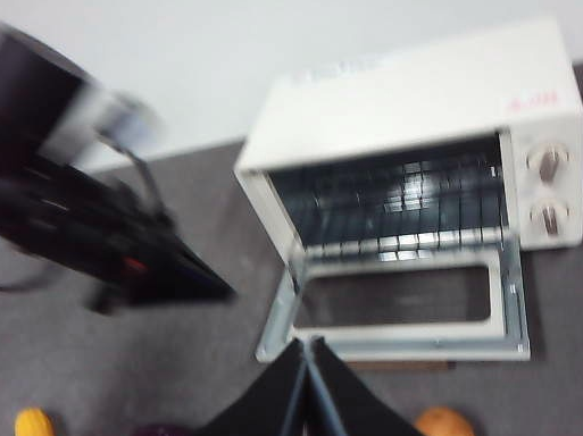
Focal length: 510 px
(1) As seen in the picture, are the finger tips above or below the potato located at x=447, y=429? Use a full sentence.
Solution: The finger tips appear above the potato located at x=447, y=429 in the picture.
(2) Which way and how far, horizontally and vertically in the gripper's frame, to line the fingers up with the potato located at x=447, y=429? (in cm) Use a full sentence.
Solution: Aligning the claw with the potato located at x=447, y=429 in the end effector's frame takes 12.0 cm to the right and 23.9 cm down.
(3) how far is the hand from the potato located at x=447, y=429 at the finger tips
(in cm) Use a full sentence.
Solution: The potato located at x=447, y=429 lies roughly 36.6 cm from the fingertips.
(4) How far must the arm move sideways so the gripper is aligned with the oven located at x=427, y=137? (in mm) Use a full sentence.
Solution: Lining my fingers up with the oven located at x=427, y=137 takes a sideways move of 114 mm to the right.
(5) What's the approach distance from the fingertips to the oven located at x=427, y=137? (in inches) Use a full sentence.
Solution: The oven located at x=427, y=137 lies ahead of the gripper tips, along the gripper axis, by 15.3 in.
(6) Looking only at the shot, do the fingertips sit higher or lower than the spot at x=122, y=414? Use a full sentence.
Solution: The fingertips are higher in the shot.
